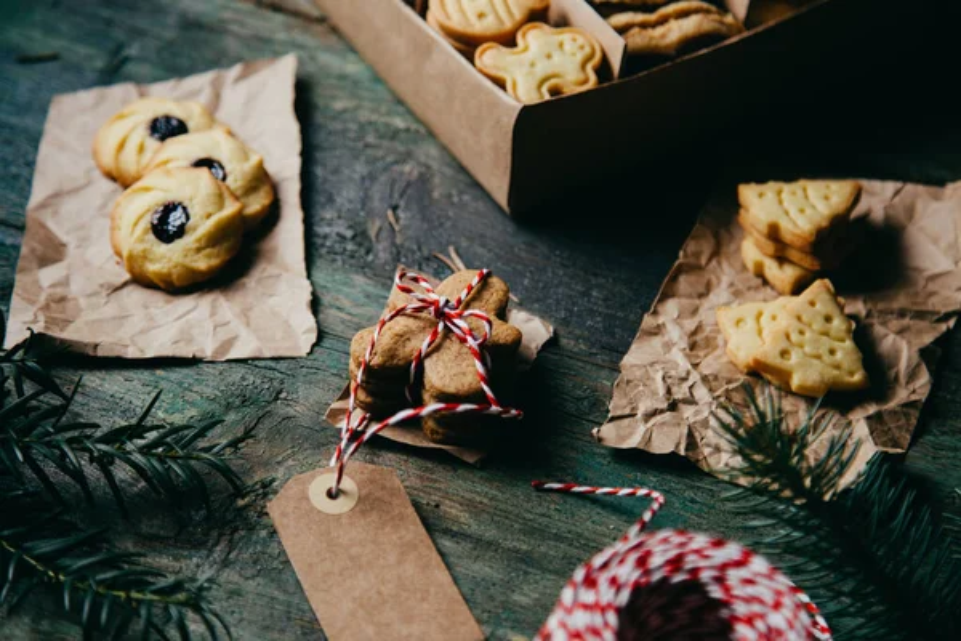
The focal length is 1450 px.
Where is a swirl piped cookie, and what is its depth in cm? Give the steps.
Pixel: (176, 228)
Opposite edges: (114, 247), (241, 207)
Size in the image = sqrt((241 - 114)^2 + (247 - 207)^2) = 133 px
Actual size: about 4.9 cm
Distance = focal length * actual size / size in the image = 1450 * 4.9 / 133 = 53.4 cm
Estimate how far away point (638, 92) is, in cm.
54.0
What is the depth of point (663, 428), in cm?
49.7
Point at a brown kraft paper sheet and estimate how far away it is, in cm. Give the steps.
Pixel: (414, 430)
Opposite edges: (338, 428), (553, 329)
Size in the image = sqrt((553 - 338)^2 + (428 - 329)^2) = 237 px
Actual size: about 8.5 cm
Distance = focal length * actual size / size in the image = 1450 * 8.5 / 237 = 52.0 cm
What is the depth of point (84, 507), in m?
0.475
